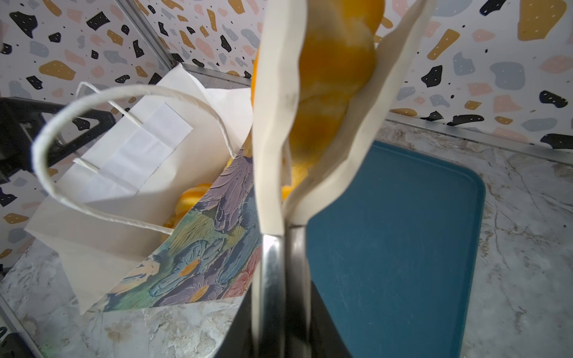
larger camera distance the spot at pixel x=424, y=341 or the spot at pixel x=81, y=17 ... The spot at pixel x=81, y=17.
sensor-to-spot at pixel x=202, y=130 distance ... 270 mm.
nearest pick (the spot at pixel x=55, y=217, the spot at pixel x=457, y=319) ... The spot at pixel x=55, y=217.
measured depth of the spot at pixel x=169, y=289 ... 184 mm.
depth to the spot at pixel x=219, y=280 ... 263 mm.
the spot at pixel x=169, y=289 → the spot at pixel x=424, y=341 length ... 349 mm.
